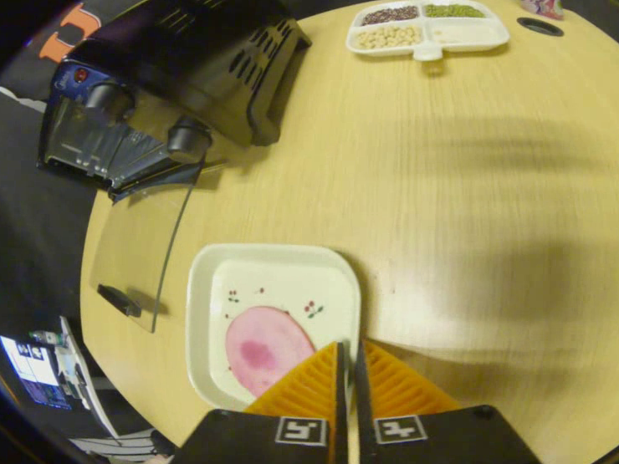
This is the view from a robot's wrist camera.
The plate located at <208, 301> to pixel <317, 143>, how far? Around 0.179 m.
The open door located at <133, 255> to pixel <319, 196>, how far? Around 0.291 m.
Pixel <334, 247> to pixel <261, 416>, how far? Around 0.131 m.
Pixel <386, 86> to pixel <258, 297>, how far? Around 0.225 m.
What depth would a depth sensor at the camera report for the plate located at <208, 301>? Estimated at 0.217 m.
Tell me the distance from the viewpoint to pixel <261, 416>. About 0.067 m.
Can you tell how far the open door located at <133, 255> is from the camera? About 0.319 m.
